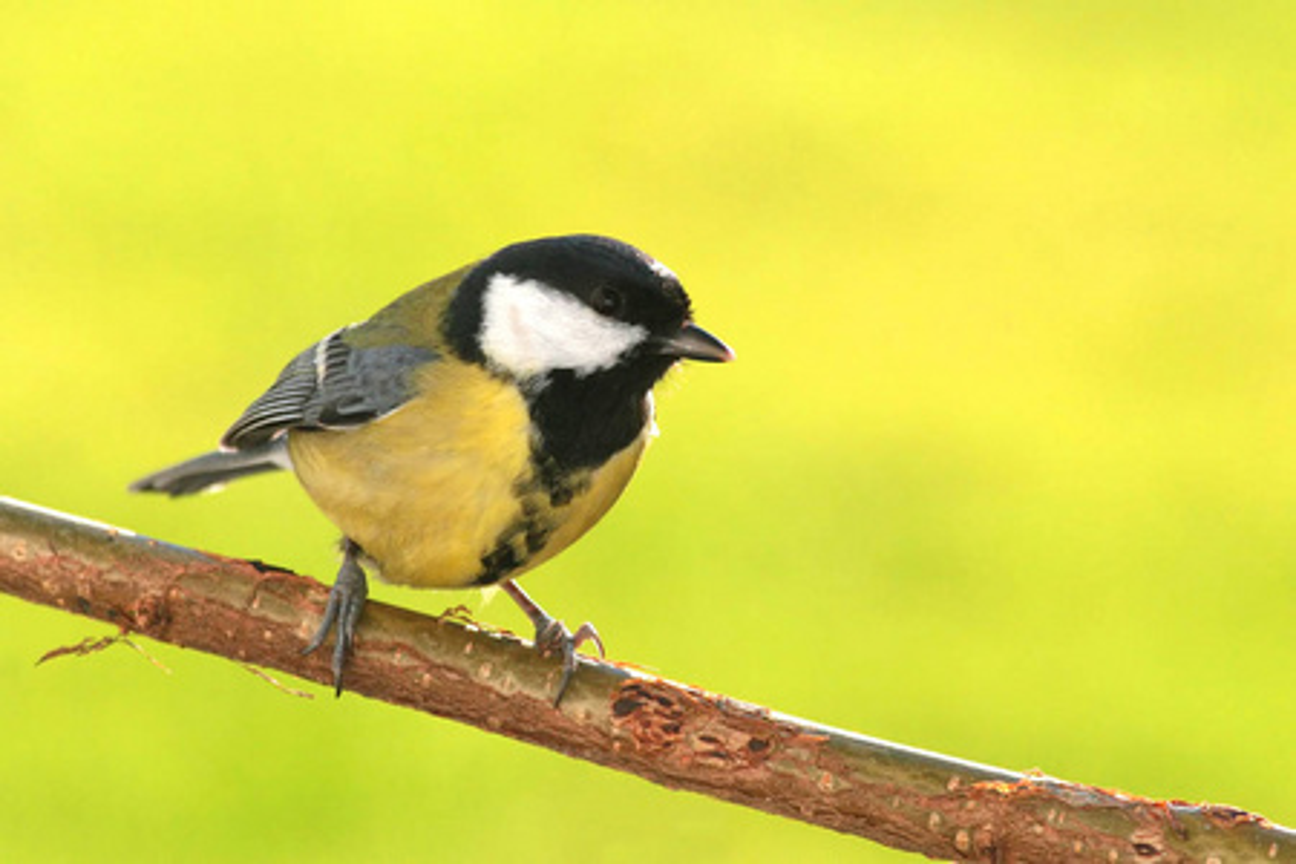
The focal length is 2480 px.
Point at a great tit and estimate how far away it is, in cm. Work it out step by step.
Pixel: (470, 424)
Opposite edges: (131, 488), (689, 309)
Apparent size = √((689 - 131)² + (488 - 309)²) = 586 px
Physical size ≈ 9.3 cm
Distance = focal length · physical size / apparent size = 2480 · 9.3 / 586 = 39.4 cm
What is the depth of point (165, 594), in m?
0.390
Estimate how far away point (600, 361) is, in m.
0.385
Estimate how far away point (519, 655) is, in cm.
38.3
